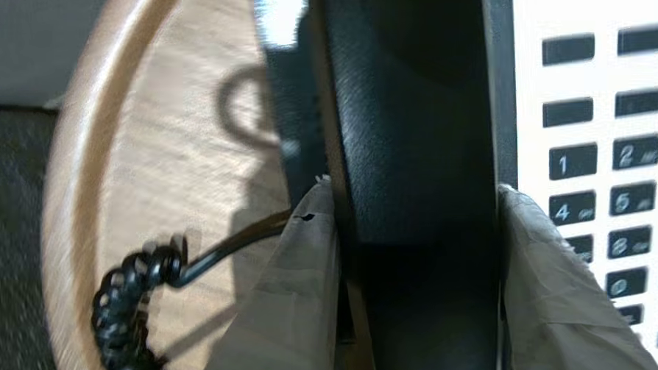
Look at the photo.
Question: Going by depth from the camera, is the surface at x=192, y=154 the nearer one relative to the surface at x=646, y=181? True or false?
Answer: False.

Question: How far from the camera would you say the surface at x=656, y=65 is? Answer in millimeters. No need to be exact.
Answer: 139 millimetres.

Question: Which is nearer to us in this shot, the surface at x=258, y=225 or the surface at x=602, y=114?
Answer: The surface at x=602, y=114.

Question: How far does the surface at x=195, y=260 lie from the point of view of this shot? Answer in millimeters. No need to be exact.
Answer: 201 millimetres.

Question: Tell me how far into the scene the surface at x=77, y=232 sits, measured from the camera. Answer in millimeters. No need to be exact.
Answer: 199 millimetres.

